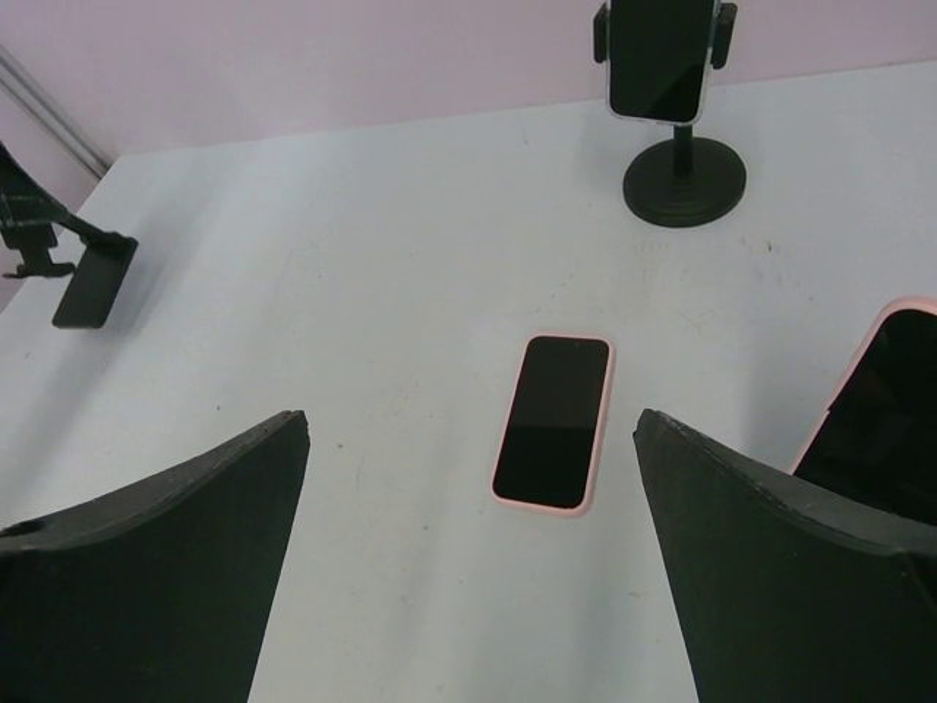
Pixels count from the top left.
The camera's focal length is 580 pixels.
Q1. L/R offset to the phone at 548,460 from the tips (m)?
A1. 0.056 meters to the right.

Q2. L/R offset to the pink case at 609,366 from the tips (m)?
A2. 0.109 meters to the right.

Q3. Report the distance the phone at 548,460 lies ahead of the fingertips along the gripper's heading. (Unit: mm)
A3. 129 millimeters.

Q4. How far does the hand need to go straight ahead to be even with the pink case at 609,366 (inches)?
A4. 7.9 inches.

